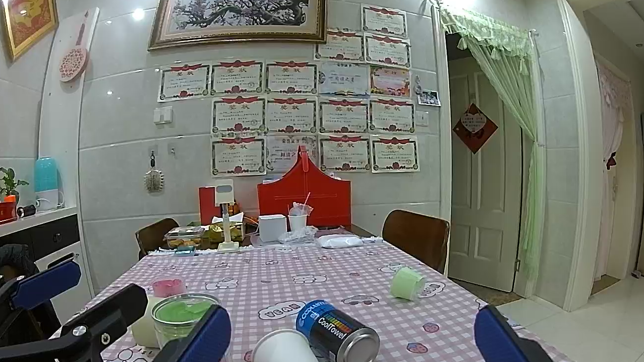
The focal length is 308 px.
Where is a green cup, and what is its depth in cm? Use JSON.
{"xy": [406, 283], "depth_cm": 55.3}
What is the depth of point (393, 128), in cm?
160.2
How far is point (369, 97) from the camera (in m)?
1.540
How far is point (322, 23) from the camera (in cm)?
138.1
